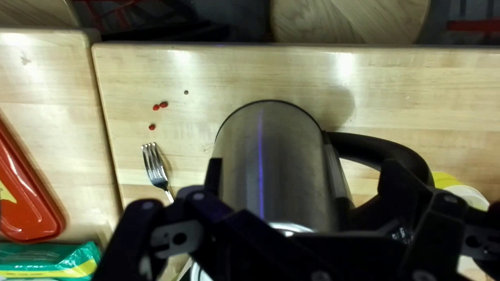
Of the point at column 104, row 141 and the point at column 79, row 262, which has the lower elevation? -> point at column 104, row 141
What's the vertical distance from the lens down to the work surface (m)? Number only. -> 0.359
